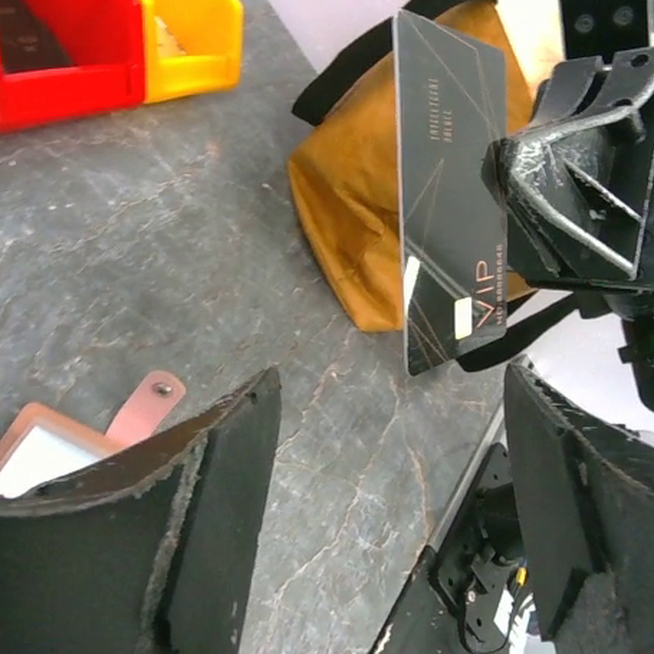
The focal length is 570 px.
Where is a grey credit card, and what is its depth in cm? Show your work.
Location: (452, 82)
Edges: (448, 29), (459, 355)
Size in pixels = √((459 - 448)² + (355 - 29)²) = 326 px
Physical size ≈ 8.3 cm
Distance = focal length × physical size / size in pixels = 570 × 8.3 / 326 = 14.5 cm
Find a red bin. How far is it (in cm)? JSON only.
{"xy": [59, 28], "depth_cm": 38.3}
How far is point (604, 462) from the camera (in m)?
0.085
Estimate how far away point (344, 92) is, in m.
0.478
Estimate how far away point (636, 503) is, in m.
0.069
